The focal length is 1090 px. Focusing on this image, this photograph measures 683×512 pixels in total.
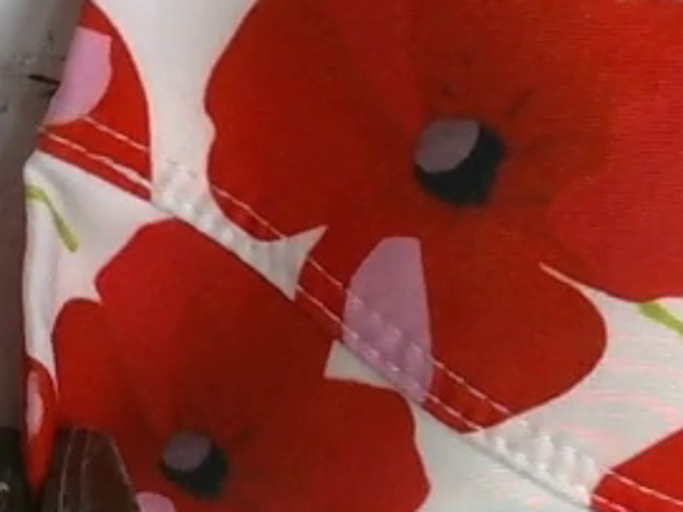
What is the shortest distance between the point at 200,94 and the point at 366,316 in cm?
3.3

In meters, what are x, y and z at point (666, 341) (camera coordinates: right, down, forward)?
(0.034, 0.010, 0.128)

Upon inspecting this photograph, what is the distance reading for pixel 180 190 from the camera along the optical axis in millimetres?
133

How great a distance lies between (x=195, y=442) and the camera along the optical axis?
142mm

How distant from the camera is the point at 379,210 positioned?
130 millimetres

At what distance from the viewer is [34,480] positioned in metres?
0.120

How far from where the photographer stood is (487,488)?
0.136 meters

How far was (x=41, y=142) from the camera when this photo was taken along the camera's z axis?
0.426 ft

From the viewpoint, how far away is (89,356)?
13.7cm

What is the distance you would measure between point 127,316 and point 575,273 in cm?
5.3

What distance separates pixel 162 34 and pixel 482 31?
1.42 inches

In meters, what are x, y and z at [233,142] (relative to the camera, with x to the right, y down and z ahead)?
(-0.014, -0.014, 0.133)

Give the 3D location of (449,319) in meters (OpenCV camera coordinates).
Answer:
(0.012, 0.007, 0.130)

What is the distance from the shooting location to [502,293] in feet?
0.420

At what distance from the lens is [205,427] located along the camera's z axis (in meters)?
0.141

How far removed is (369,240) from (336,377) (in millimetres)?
17
